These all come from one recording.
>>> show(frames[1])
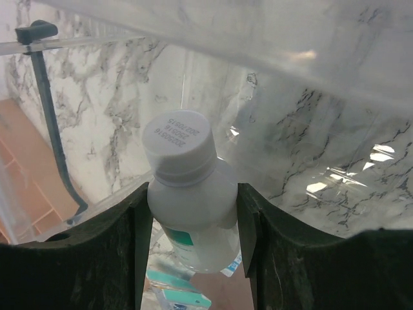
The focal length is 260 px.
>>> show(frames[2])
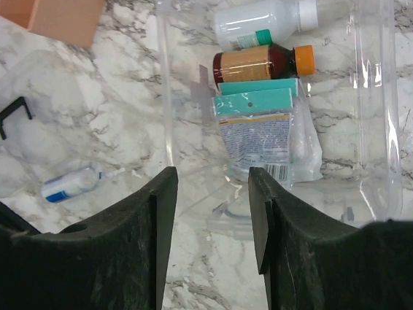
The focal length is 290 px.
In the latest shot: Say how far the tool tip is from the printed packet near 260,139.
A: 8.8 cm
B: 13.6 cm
B: 13.6 cm
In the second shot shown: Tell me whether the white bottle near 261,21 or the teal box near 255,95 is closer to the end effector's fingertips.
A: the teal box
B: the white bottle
A: the teal box
